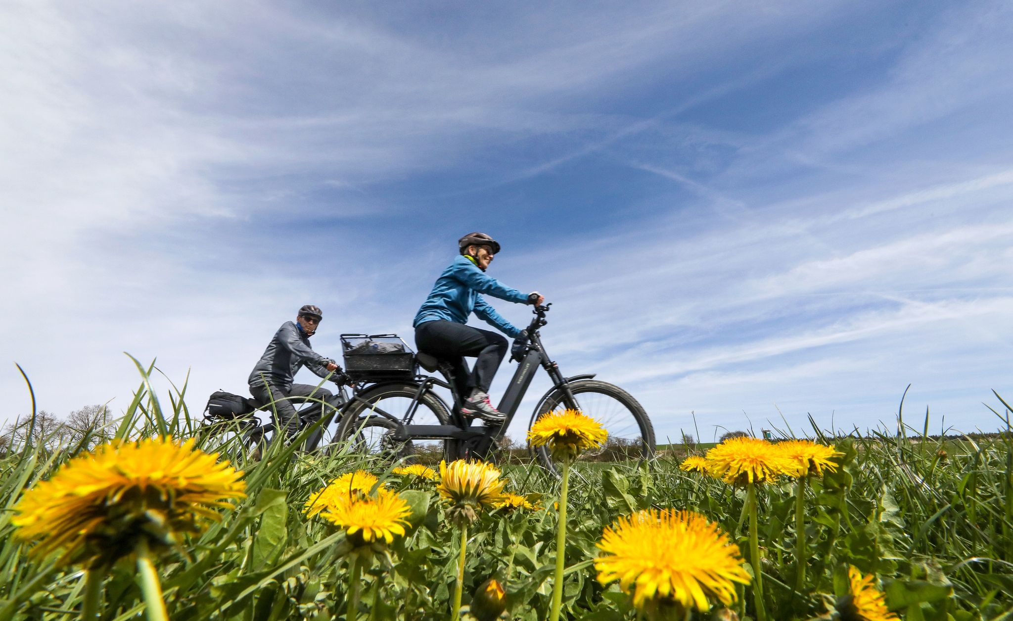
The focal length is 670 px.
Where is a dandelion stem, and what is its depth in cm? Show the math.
Pixel: (800, 534)
Opposite edges: (799, 592), (800, 476)
Apparent size = sqrt((800 - 799)**2 + (592 - 476)**2) = 116 px
True size ~ 6.0 cm
Depth = focal length * true size / apparent size = 670 * 6.0 / 116 = 34.7 cm
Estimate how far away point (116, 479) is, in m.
0.254
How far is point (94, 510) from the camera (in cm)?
25.6
